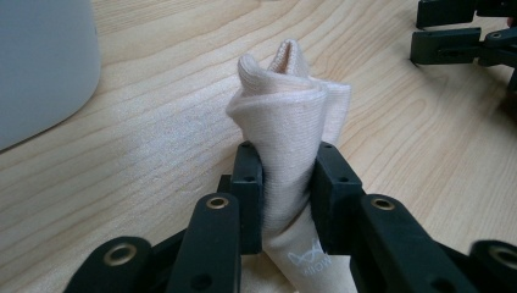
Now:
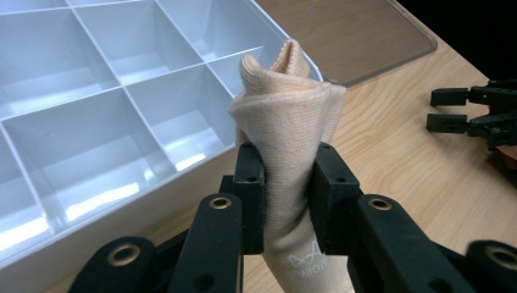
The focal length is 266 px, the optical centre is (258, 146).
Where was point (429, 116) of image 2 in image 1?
[416, 37]
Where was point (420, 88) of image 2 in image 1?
[400, 2]
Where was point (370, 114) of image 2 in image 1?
[315, 38]
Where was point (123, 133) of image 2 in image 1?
out of view
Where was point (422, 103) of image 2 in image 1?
[404, 23]
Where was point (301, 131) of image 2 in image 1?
moved
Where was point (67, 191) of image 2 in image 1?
out of view
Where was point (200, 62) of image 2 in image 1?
out of view
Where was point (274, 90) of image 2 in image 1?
moved
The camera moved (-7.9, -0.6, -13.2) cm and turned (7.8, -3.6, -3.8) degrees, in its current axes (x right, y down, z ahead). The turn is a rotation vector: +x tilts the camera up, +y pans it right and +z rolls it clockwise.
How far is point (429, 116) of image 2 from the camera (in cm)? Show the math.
In image 1: (416, 37)
Lens distortion: small
With the camera's turn undone = (416, 37) rotated by (-7.8, 3.6, 3.8) degrees = (438, 85)
Disparity in y = 85 - 116 = -31 px
Pixels from centre = 85 - 146 = -61 px
Depth = (focal length · move down - pixels from centre · move ahead) / disparity = (266 · (-0.6) - (-61) · (-13.2)) / (-31) = (-159.6 - 805.2) / (-31) = -964.8 / (-31) = 31.1 cm
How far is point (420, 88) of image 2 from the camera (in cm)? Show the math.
In image 1: (400, 2)
Lens distortion: small
With the camera's turn undone = (400, 2) rotated by (-7.8, 3.6, 3.8) degrees = (421, 51)
Disparity in y = 51 - 88 = -37 px
Pixels from centre = 51 - 146 = -95 px
Depth = (focal length · move down - pixels from centre · move ahead) / disparity = (266 · (-0.6) - (-95) · (-13.2)) / (-37) = (-159.6 - 1254) / (-37) = -1413.6 / (-37) = 38.2 cm
